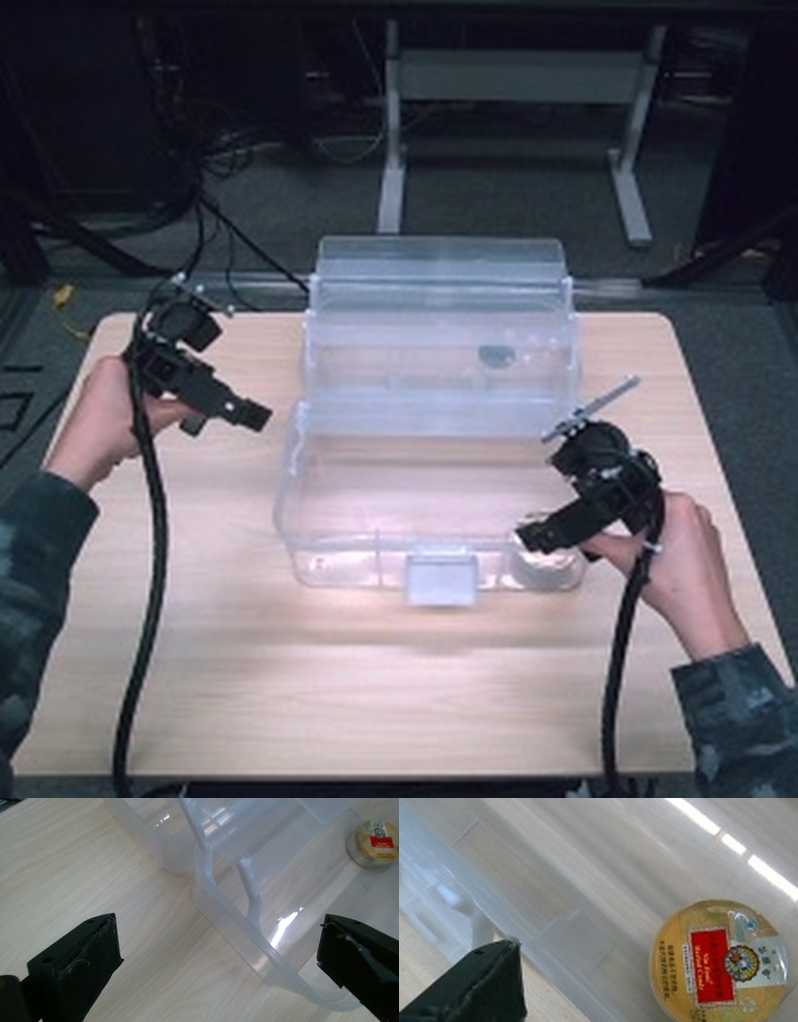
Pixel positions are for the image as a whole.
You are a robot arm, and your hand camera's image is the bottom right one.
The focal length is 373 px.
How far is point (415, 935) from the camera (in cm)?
22.8
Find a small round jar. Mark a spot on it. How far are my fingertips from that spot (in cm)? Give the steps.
Where the fingertips would meet: at (665, 965), depth ≈ 11.2 cm
Small round jar: at (721, 966), depth ≈ 18.3 cm
Forward = object depth − fingertip depth = 18.3 − 11.2 = 7.1 cm
Right of the fingertips ≈ 3.3 cm
Down from the fingertips ≈ 0.6 cm
Total distance = √(forward² + right² + down²) = √(7.1² + 3.3² + 0.6²) = 7.9 cm
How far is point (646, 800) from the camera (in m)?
0.23
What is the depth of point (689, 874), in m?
0.22
